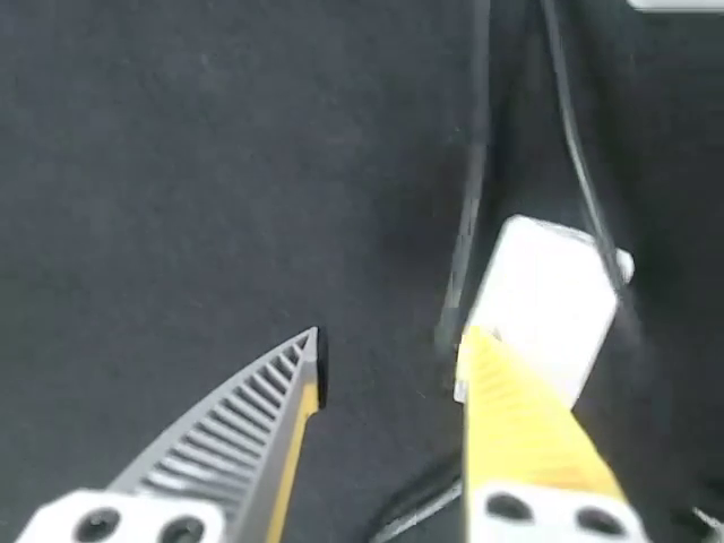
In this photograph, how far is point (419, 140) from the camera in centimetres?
14.2

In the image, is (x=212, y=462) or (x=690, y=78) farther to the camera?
(x=690, y=78)

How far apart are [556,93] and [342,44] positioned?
0.193 ft

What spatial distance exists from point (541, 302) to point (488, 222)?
26 mm

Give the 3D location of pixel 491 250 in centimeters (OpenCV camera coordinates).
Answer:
(3.9, -0.4, 14.1)

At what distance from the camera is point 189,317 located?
16.7 cm

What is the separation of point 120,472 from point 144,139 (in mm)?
115

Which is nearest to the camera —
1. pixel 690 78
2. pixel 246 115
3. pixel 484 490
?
pixel 484 490

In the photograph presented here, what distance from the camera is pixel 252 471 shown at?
0.271 feet

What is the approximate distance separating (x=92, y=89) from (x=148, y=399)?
0.103m

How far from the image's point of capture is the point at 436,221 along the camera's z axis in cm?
14.4

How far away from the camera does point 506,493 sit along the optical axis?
7.4 cm

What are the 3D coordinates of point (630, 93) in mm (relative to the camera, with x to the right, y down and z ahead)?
(70, -43, 128)

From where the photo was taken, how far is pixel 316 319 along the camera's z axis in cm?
15.6

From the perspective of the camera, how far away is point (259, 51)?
15.0cm

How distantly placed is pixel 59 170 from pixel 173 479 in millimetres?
131

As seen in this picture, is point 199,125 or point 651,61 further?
point 199,125

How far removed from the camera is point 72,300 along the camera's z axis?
0.581 ft

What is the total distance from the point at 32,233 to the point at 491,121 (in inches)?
6.09

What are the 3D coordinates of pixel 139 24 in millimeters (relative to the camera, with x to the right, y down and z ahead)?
(-64, -74, 158)

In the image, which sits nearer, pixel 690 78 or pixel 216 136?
pixel 690 78

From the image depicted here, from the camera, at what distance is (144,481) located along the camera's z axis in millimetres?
80

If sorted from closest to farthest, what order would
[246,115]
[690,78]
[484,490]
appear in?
[484,490], [690,78], [246,115]
